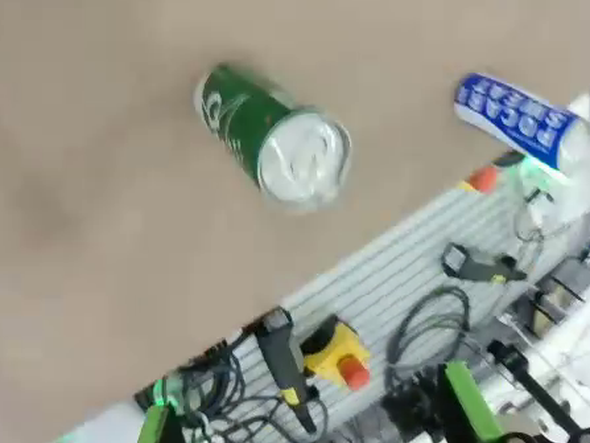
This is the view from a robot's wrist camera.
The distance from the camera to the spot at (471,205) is 28.7 inches.
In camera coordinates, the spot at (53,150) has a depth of 11.9 inches.
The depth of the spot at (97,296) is 14.5 inches.
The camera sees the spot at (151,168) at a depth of 13.4 inches.
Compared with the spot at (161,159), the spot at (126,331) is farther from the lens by 2.3 inches.
